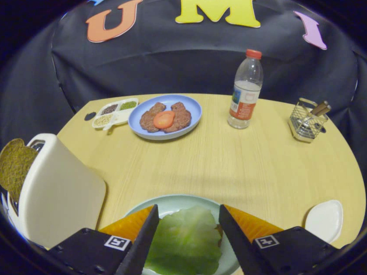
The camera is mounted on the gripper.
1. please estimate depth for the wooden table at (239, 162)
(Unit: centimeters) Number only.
27.9
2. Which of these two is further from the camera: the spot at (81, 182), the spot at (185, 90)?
spot at (185, 90)
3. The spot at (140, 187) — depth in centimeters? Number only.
24.5
